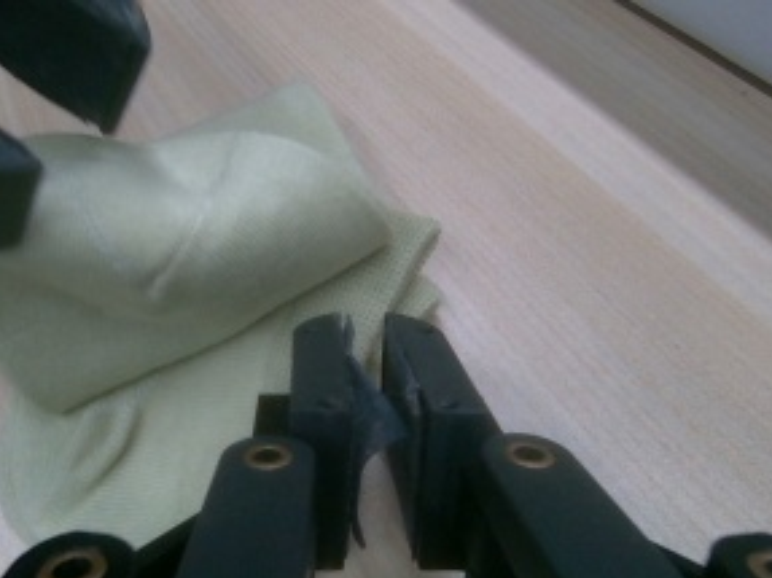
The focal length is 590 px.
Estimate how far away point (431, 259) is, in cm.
13.5
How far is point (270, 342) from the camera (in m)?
0.111
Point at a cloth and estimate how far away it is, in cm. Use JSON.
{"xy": [211, 235], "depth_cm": 10.9}
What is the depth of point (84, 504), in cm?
10.4
